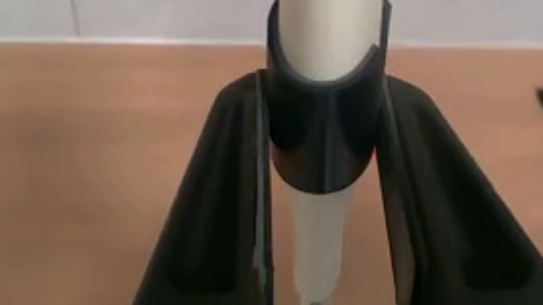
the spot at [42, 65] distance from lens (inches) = 25.1
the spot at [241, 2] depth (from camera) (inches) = 27.2
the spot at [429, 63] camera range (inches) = 28.9
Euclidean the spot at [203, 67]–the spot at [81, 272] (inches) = 10.2
